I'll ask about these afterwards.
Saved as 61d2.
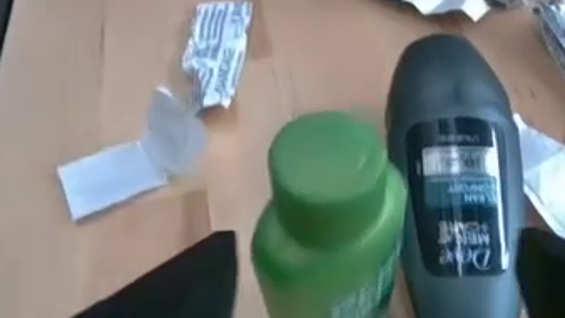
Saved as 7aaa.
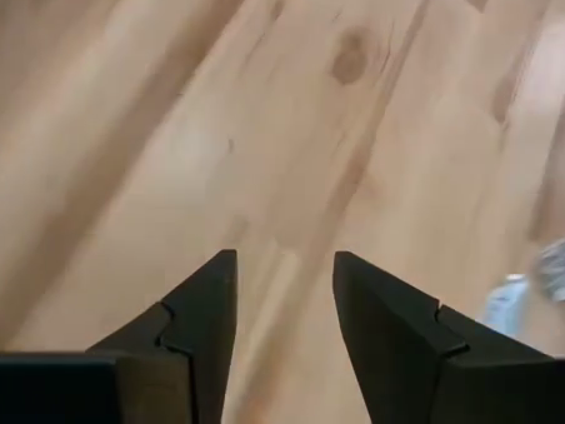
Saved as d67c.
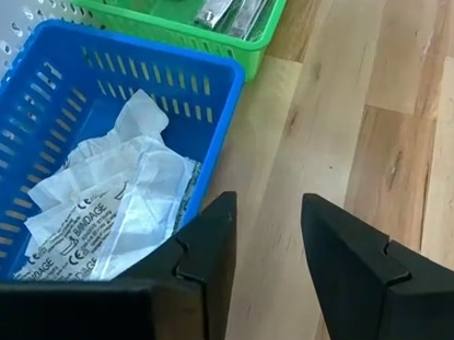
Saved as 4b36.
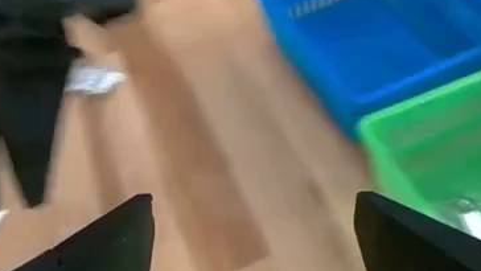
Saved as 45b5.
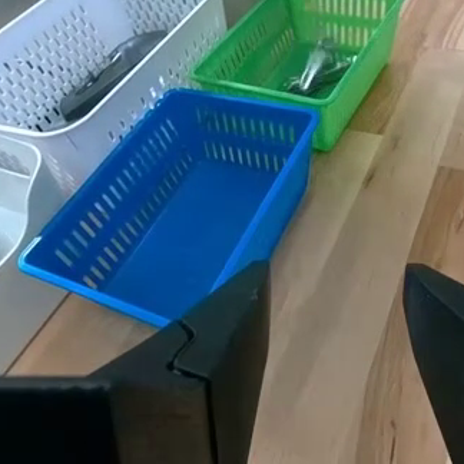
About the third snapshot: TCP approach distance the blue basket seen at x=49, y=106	96 millimetres
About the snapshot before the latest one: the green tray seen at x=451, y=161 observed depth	250 millimetres
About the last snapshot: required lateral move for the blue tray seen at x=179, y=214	left
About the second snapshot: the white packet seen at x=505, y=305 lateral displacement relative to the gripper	right: 140 millimetres
